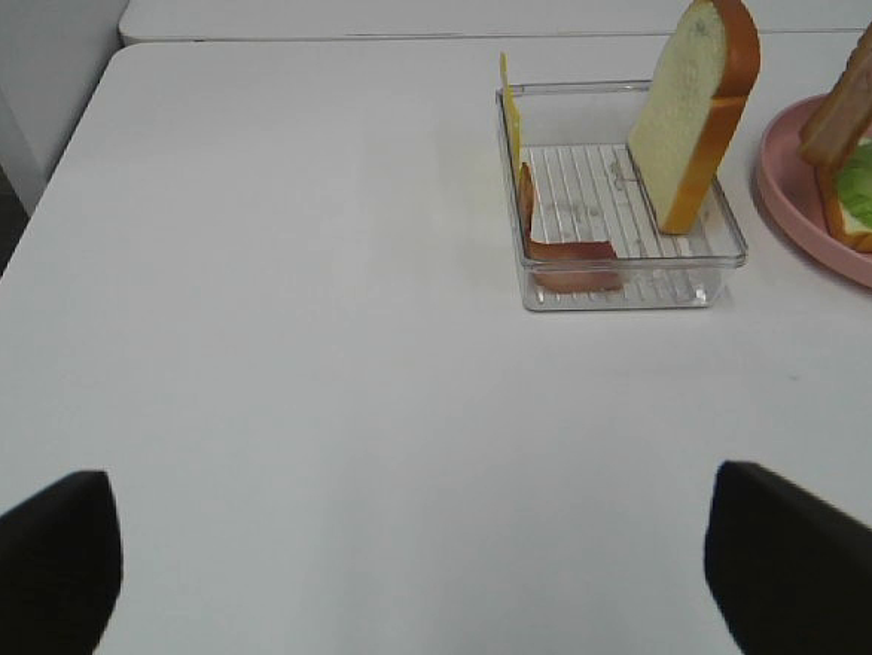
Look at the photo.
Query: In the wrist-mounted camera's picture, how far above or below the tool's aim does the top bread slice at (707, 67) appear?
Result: To bring the jaws onto the top bread slice at (707, 67) vertically in the wrist view, the gripper should travel 59 millimetres up.
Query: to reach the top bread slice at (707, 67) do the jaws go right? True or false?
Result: true
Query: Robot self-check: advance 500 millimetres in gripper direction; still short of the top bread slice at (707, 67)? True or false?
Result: false
